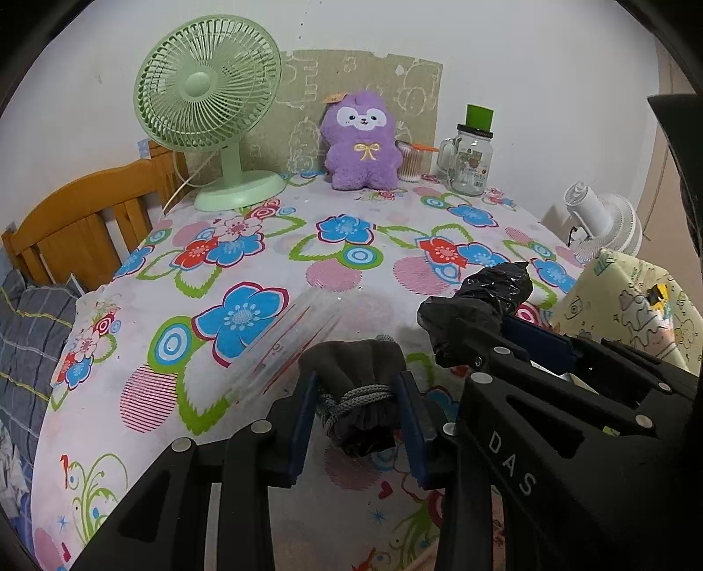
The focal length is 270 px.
the spot at pixel (431,128) depth: 49.6 centimeters
the spot at pixel (560,263) depth: 31.1 centimeters
the spot at pixel (312,496) depth (from camera): 12.0 centimeters
